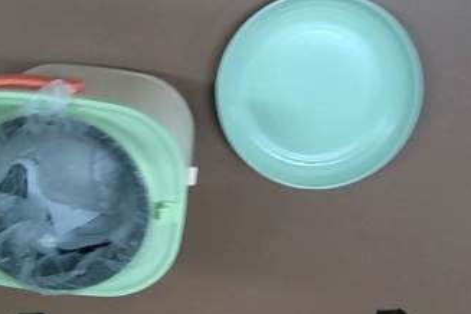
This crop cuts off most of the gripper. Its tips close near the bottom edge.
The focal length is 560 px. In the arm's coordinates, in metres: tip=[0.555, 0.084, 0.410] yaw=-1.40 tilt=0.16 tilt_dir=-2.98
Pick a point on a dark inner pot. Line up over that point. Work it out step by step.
Dark inner pot: pixel (56, 200)
Spot straight below the gripper: (244, 54)
Gap right in the image ≈ -0.144 m
Gap up in the image ≈ -0.085 m
Image right, in the arm's axes = (cos(yaw), sin(yaw)) = (cos(-1.40), sin(-1.40)) = (0.170, -0.985)
Image up, in the arm's axes = (-sin(yaw), cos(yaw)) = (0.985, 0.170)
Move = gap right × image right + gap up × image up = -0.144 × (0.170, -0.985) + (-0.085) × (0.985, 0.170) = (-0.108, 0.127) m
New position = tip + move = (0.555, 0.084) + (-0.108, 0.127) = (0.447, 0.211) m
Length of the move = √((-0.108)² + 0.127²) = 0.167 m
Lined up to begin with (within 0.02 m)? 0.167 ≥ 0.02, so no
